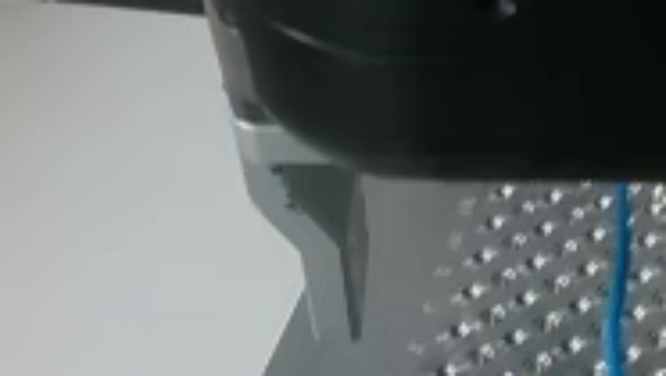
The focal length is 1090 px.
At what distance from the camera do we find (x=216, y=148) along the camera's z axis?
5.639 ft

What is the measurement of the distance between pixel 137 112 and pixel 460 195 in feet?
4.659

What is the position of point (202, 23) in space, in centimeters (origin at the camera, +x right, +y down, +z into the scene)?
(-22.8, -29.0, 199.2)

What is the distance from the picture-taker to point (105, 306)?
4.912 feet

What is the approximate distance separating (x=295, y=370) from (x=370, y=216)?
0.275 feet

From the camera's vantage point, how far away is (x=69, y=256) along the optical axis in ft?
5.179

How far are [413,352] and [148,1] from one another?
0.373m

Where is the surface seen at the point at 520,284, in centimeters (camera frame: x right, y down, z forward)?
(6.9, 3.6, 39.7)

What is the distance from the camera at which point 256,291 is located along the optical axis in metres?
1.485

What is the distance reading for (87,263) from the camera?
156.2 cm

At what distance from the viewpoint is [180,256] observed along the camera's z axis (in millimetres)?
1551

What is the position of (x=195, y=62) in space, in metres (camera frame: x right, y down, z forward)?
(-0.230, -0.211, 1.904)

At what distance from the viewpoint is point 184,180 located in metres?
1.668

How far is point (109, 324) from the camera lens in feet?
4.824

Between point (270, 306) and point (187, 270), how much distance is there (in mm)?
141

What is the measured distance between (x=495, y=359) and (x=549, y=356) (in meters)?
0.019

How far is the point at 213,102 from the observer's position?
180.9cm
